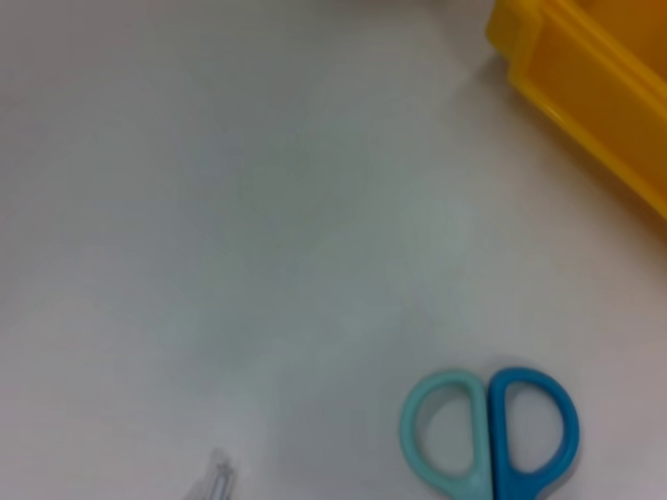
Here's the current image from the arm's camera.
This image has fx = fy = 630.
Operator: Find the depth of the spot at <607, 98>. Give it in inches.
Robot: Close to 6.4in.
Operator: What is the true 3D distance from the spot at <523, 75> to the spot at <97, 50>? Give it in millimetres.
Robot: That's roughly 143mm.
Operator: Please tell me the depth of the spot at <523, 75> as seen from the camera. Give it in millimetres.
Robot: 179mm from the camera.
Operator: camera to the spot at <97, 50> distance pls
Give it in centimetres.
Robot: Depth: 22.1cm.
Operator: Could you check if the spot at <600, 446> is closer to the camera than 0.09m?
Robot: No
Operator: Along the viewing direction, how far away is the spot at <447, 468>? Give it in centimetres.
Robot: Maybe 19.2cm.
